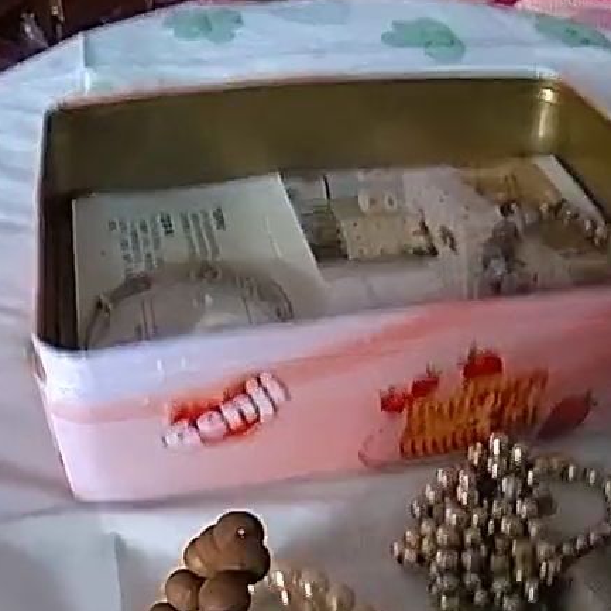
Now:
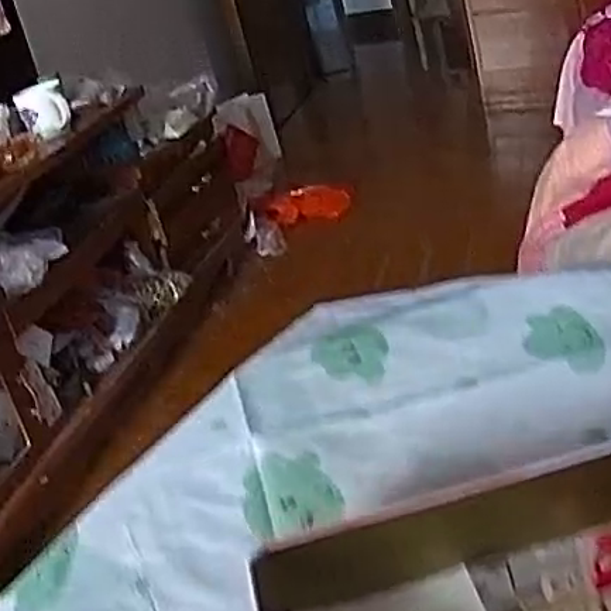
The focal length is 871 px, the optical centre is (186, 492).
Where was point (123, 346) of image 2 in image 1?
hidden
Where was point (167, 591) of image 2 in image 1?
out of view
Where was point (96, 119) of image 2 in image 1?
out of view
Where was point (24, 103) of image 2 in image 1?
out of view
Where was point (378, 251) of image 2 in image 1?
hidden
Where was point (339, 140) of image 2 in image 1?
out of view
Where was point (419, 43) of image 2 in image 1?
out of view
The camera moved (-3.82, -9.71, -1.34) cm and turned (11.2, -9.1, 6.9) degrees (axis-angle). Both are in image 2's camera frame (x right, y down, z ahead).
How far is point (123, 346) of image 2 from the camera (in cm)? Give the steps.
Same point in image 1: hidden, so can't triangulate
Depth by eye ≈ 170.8 cm
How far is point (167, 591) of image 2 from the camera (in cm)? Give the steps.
Same point in image 1: out of view, so can't triangulate
Depth by eye ≈ 38.0 cm
